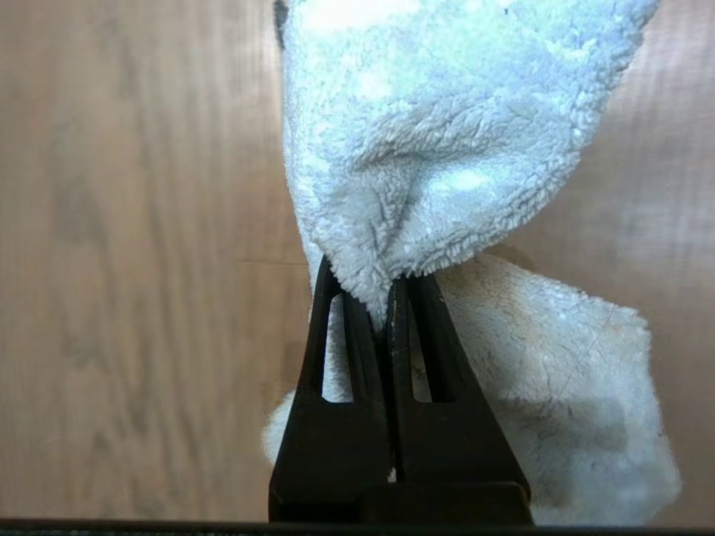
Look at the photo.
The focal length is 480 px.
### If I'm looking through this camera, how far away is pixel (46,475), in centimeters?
31.7 cm

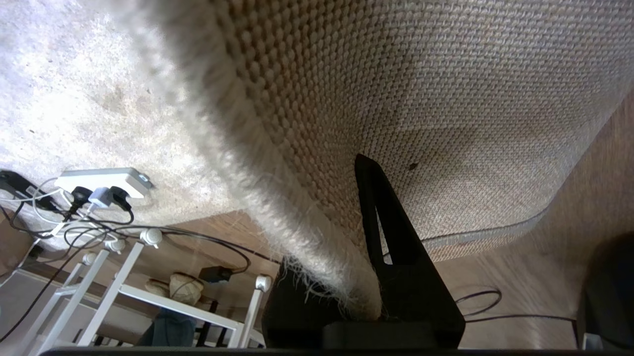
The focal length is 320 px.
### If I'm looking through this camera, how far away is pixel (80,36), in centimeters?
34.8 cm

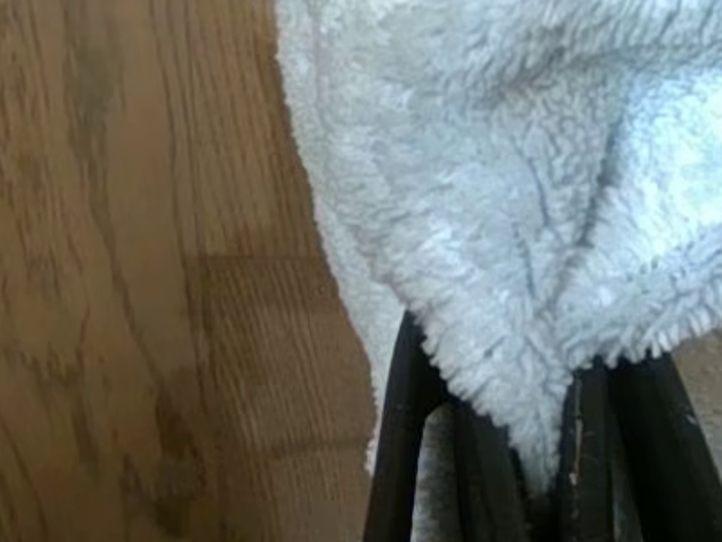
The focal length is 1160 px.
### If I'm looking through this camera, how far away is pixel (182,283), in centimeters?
49.6 cm

